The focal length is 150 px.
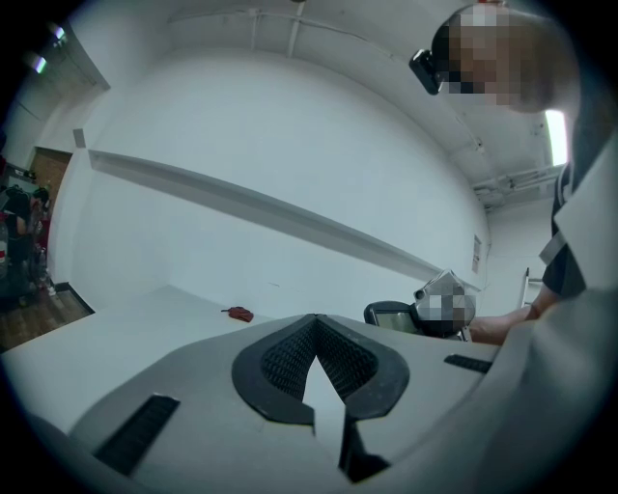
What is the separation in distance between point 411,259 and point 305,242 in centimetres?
79.3

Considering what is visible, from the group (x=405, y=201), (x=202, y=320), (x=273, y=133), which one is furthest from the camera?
(x=405, y=201)

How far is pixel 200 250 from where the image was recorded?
694 millimetres

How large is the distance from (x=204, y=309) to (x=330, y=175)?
97.3 centimetres

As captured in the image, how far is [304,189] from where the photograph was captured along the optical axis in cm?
69.2

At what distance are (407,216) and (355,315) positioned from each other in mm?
752

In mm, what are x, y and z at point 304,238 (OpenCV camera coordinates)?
(-31, -38, 799)

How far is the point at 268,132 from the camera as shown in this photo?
25.98 inches

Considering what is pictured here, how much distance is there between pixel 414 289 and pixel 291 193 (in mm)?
1198

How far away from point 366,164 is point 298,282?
2.620ft

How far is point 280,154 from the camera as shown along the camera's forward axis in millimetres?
670

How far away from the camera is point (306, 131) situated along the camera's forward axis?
2.259 ft

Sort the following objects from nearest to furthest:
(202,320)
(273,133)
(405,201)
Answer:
(202,320) < (273,133) < (405,201)

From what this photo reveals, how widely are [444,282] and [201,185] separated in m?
1.043

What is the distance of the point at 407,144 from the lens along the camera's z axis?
32.80 inches

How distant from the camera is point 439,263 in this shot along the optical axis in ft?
3.207

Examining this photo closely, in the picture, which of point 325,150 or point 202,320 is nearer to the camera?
point 202,320

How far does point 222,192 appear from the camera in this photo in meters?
0.692

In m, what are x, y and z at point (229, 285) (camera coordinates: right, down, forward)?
(-0.458, 0.225, 0.750)

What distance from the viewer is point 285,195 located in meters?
0.673

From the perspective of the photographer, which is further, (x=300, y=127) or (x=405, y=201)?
(x=405, y=201)

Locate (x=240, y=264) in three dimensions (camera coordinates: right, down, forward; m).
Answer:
(-0.379, 0.106, 0.751)
